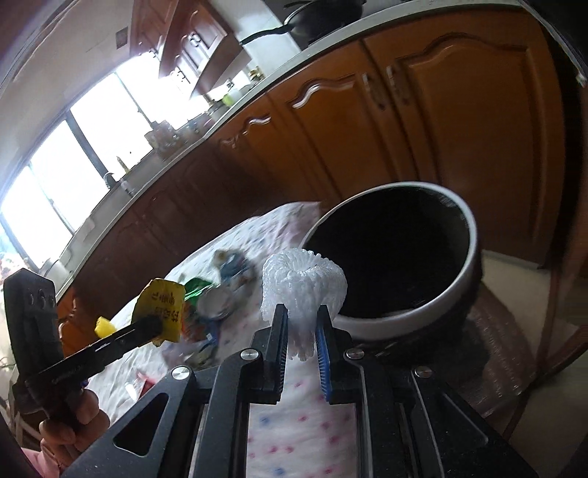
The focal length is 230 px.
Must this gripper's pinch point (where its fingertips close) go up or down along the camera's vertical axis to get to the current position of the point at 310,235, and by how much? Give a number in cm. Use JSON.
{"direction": "up", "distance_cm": 5.8}

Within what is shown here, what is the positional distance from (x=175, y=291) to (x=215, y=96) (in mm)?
2414

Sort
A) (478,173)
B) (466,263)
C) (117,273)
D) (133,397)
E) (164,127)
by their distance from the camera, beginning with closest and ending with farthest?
(466,263) → (133,397) → (478,173) → (117,273) → (164,127)

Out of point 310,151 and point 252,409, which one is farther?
point 310,151

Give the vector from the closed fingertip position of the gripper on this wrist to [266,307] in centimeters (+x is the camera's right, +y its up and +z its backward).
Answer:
(-2.1, 0.3, -0.7)

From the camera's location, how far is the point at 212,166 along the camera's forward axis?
1.457 m

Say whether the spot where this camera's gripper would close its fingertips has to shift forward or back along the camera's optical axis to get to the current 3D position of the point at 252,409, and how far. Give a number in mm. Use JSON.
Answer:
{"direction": "forward", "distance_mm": 41}

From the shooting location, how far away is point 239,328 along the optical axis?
0.264 meters

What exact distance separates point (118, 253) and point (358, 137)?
1569 mm

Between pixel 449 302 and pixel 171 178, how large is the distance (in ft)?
5.325

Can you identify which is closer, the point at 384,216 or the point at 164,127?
the point at 384,216

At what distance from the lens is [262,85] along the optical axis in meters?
0.652

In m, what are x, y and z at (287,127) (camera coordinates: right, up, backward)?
(-0.040, 0.483, -0.781)

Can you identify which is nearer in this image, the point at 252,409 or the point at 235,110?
the point at 252,409

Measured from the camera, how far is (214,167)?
57.71 inches

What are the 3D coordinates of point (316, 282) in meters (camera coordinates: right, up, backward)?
(0.010, -0.017, -0.124)

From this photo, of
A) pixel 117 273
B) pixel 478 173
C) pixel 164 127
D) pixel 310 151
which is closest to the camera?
pixel 478 173

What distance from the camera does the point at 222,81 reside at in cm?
154.4

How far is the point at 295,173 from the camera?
1003 millimetres

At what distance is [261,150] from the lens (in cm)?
103.7

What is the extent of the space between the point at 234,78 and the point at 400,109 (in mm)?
1666

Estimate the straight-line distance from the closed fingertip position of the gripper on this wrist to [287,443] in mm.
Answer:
117

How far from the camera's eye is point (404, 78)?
1.178ft

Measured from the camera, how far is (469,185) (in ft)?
1.476

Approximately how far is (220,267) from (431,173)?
1.902 ft

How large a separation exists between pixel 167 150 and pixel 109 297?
124.3cm

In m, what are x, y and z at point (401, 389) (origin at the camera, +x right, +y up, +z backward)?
(0.039, -0.051, -0.066)
